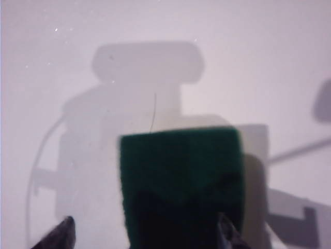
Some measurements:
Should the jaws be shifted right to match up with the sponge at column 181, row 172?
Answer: Yes
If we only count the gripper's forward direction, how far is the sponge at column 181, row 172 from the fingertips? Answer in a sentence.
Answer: Moving straight along its axis, the tool tip reaches the level of the sponge at column 181, row 172 after 36 millimeters.
